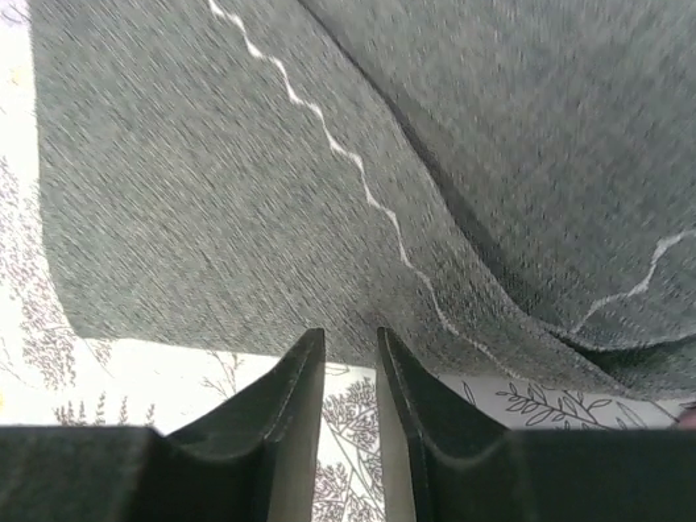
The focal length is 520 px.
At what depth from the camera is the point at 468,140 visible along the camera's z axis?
14.9 cm

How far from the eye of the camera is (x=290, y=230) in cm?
18.2

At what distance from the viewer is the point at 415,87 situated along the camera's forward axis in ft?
0.515

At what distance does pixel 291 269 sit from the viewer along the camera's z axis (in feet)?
0.603

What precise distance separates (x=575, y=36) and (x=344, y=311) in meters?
0.105

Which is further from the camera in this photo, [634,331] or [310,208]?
[310,208]

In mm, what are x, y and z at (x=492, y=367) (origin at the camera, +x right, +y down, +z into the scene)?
(42, 31, 150)

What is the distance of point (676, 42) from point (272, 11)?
122 mm

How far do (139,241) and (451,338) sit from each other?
13.4 centimetres

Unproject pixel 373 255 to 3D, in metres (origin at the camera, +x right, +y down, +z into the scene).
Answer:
(0.008, -0.002, 0.168)

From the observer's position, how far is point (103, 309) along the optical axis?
224 millimetres

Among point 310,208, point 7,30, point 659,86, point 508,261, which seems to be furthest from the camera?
point 7,30

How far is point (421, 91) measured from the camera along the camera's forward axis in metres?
0.156

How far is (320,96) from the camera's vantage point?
17.2cm

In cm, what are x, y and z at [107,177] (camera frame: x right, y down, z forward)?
(-9.8, -3.4, 21.1)

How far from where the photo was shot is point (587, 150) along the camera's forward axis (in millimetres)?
133

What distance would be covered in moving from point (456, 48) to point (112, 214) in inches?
5.86

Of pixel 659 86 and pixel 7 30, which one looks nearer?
pixel 659 86

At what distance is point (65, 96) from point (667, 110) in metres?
0.215

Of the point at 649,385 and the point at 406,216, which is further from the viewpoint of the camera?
the point at 406,216

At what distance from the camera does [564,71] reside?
0.134 metres

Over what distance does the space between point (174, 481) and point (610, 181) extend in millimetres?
127

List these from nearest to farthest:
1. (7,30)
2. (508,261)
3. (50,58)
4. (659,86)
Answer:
(659,86) → (508,261) → (50,58) → (7,30)
